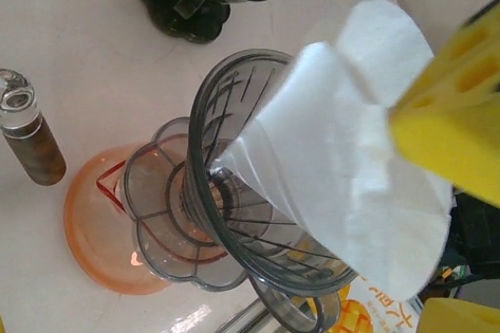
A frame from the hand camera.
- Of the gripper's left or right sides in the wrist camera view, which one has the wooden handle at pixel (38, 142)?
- Left
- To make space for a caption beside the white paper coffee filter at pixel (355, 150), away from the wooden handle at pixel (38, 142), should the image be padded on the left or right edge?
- Right
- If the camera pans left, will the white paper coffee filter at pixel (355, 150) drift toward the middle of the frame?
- No
